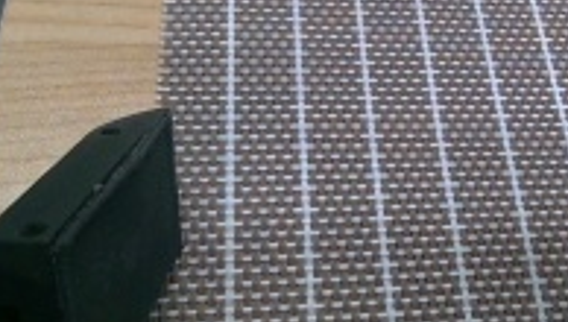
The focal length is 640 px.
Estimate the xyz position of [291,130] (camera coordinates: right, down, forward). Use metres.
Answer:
(0.002, -0.006, 0.116)

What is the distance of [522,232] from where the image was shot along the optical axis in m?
0.11

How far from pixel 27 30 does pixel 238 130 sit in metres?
0.04

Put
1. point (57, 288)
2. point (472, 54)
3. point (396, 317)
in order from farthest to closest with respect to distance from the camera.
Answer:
point (472, 54)
point (396, 317)
point (57, 288)

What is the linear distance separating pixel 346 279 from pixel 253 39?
0.161 feet

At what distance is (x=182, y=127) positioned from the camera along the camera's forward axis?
0.381ft

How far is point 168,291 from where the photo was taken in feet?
0.35

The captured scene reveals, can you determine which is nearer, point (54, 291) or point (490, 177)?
point (54, 291)

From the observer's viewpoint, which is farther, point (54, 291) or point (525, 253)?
point (525, 253)

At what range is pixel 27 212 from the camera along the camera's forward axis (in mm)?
69

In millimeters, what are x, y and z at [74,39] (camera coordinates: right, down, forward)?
(-39, -23, 122)

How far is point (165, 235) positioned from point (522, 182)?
0.06m

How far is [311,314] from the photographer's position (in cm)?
10.4

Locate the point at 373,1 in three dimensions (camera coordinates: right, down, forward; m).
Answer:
(0.019, -0.033, 0.128)

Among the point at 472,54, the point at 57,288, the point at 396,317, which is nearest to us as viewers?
the point at 57,288

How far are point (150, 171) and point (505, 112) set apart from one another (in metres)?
0.07

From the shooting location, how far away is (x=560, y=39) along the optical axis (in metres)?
0.13

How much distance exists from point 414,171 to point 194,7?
5.3 centimetres

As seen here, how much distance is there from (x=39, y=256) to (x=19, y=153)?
55 millimetres

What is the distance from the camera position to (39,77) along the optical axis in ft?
0.39

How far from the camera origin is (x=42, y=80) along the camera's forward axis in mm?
119

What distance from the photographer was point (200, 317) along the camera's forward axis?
103 mm
